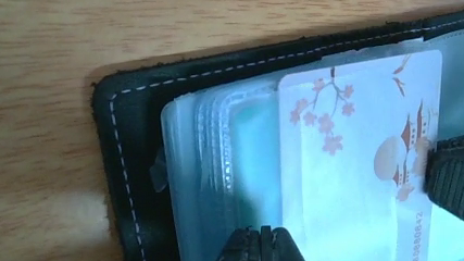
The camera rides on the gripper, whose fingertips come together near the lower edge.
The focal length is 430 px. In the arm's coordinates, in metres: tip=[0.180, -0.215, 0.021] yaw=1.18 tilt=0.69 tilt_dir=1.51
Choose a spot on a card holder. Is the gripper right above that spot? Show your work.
Card holder: at (128, 99)
Where the gripper would land: (254, 247)
Offset right in the image ≈ -0.022 m
Offset up in the image ≈ 0.036 m
Image right, in the arm's axes = (cos(yaw), sin(yaw)) = (cos(1.18), sin(1.18)) = (0.381, 0.925)
Image up, in the arm's axes = (-sin(yaw), cos(yaw)) = (-0.925, 0.381)
Move = offset right × image right + offset up × image up = -0.022 × (0.381, 0.925) + 0.036 × (-0.925, 0.381) = (-0.042, -0.007) m
Target = tip + move = (0.180, -0.215) + (-0.042, -0.007) = (0.138, -0.222) m
Distance to move = √((-0.042)² + (-0.007)²) = 0.043 m
Lined up (within 0.02 m)? 0.043 ≥ 0.02, so no
